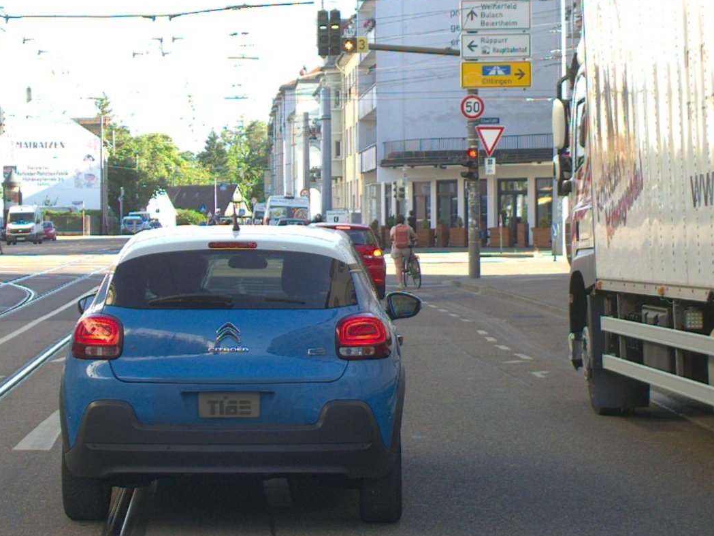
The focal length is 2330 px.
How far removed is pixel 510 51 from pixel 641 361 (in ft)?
131

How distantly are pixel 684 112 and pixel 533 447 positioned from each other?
119 inches

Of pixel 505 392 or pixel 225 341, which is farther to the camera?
pixel 505 392

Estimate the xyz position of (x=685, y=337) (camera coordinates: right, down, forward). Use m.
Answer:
(2.08, 0.44, 14.91)

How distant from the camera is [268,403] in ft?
35.3

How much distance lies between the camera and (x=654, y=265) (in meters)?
15.5

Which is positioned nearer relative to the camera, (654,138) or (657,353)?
(654,138)

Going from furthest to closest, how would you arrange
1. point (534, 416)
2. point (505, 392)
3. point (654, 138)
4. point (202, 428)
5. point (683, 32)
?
point (505, 392) > point (534, 416) > point (654, 138) > point (683, 32) > point (202, 428)

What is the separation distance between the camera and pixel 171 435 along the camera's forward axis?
35.4ft

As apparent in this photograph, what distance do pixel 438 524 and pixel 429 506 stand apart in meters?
0.48

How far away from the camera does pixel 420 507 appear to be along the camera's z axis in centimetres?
1267

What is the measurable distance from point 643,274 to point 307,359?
560cm

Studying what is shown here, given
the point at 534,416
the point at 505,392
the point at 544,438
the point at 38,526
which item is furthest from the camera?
the point at 505,392

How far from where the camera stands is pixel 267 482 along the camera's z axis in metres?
10.8

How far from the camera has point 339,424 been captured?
10.8 meters

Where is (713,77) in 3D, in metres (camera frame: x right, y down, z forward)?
(1.98, -1.05, 13.03)

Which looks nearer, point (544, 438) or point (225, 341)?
point (225, 341)

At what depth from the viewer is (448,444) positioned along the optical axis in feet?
52.8

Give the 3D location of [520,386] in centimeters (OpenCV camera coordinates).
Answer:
(151, 109, 2165)

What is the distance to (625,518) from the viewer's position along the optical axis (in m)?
12.4

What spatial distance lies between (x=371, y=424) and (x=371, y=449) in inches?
4.4

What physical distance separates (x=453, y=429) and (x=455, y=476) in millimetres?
2802

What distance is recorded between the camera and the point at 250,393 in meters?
10.8
